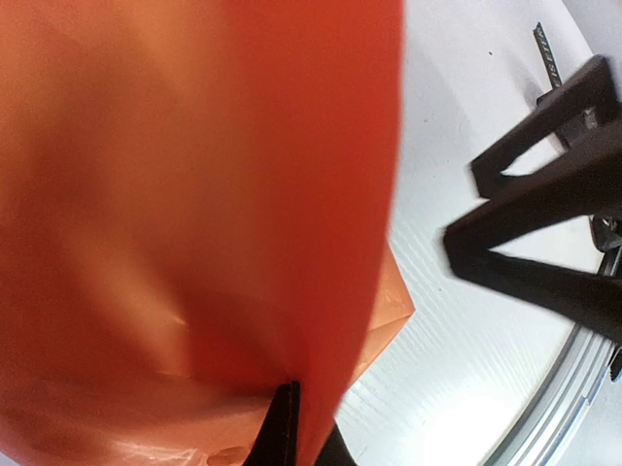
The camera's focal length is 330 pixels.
**How much farther off is the surface at (203, 290) than the surface at (456, 277)? Roughly is fine.**
3 centimeters

**I'm trying to figure out if the surface at (219, 348) or the surface at (369, 419) is closer to the camera. Which?**
The surface at (219, 348)

**Relative to the surface at (120, 287), how far back does the surface at (461, 18) sit? Roughly is fine.**
7 centimeters

**From this vantage point, how far off is the surface at (433, 116)? Roughly is fine.**
17 centimeters

**The surface at (203, 290) to the surface at (219, 348), how far? Roughly is fine.**
2 centimeters

**Determine the distance from the surface at (433, 116) to the surface at (456, 277). Roughly is fine.**
11 centimeters

